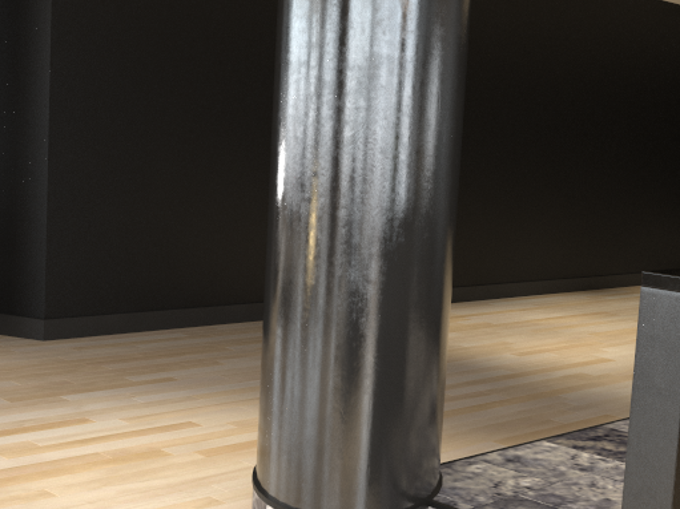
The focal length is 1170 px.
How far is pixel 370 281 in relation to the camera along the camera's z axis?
3289mm

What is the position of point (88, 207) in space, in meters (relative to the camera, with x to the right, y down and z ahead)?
(-1.45, -0.27, 7.08)

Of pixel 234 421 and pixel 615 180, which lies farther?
pixel 615 180

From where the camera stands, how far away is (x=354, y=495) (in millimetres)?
3356

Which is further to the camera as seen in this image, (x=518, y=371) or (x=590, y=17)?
(x=590, y=17)

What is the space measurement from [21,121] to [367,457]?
4245mm

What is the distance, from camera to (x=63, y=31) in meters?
6.84

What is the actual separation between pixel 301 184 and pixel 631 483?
133cm

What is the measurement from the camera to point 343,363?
3.32 metres

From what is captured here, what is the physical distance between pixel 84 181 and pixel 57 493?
10.3 ft

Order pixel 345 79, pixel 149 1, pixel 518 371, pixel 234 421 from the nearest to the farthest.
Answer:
pixel 345 79
pixel 234 421
pixel 518 371
pixel 149 1

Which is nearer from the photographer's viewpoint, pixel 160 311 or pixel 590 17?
pixel 160 311

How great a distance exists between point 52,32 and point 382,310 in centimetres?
413

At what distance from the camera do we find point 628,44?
10623 mm

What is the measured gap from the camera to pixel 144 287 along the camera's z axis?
740 centimetres

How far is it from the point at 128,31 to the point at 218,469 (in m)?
3.43

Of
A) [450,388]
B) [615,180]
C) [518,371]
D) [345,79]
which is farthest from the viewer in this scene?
[615,180]

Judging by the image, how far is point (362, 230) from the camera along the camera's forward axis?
3272 millimetres

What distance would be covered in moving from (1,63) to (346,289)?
14.1 ft

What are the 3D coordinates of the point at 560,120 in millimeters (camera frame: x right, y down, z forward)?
(1909, -1164, 10059)

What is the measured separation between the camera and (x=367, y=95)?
10.6 feet

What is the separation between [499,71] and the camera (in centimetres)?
943

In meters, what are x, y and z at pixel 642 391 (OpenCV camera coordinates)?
(0.65, 0.30, 2.47)
